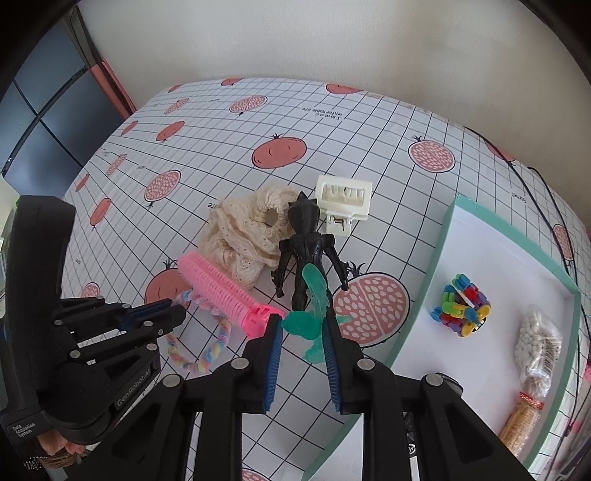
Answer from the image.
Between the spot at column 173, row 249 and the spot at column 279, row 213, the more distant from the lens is the spot at column 173, row 249.
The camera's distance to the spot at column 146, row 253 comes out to 0.260 m.
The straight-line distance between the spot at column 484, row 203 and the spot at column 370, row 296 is 0.190 m.
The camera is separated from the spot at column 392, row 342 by 0.176 m.
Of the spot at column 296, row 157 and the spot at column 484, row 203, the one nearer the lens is the spot at column 484, row 203.
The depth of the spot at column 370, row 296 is 0.198 m.
